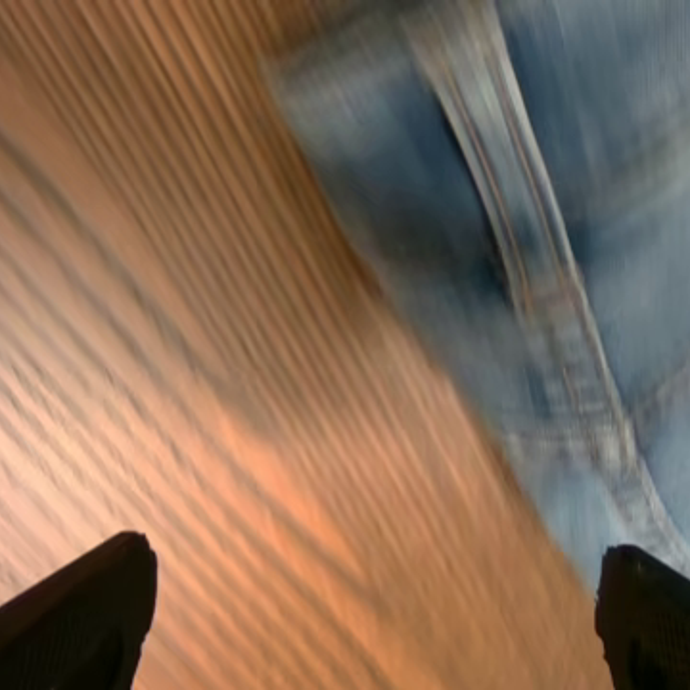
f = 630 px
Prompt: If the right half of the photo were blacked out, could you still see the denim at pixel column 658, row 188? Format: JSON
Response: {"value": "no"}

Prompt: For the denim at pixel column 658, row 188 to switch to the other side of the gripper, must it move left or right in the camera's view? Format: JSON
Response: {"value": "left"}

